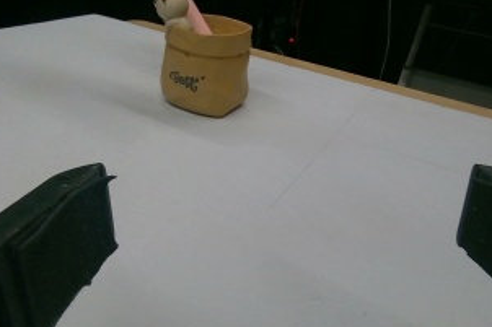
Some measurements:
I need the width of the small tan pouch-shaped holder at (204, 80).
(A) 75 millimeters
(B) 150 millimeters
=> A
